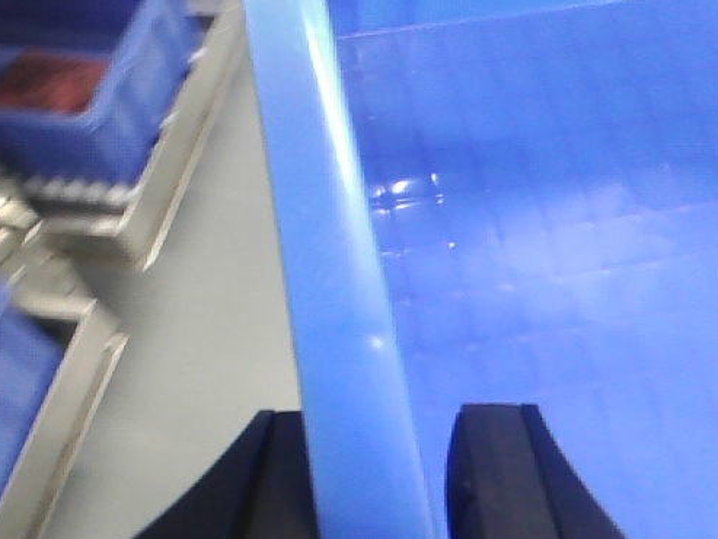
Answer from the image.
For pixel (516, 258) and pixel (717, 67), whose distance to the camera is larger? Format: JSON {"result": "pixel (717, 67)"}
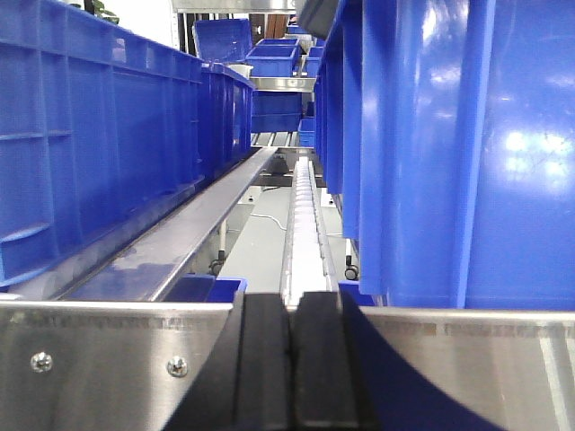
For pixel (352, 409) and pixel (191, 186), whose distance to the camera is larger? Format: JSON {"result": "pixel (191, 186)"}
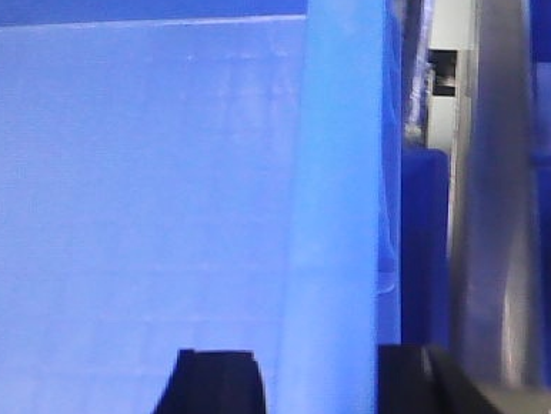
For pixel (189, 194) and the flat grey rail at (496, 166), whose distance to the camera is larger? Format: JSON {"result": "flat grey rail at (496, 166)"}
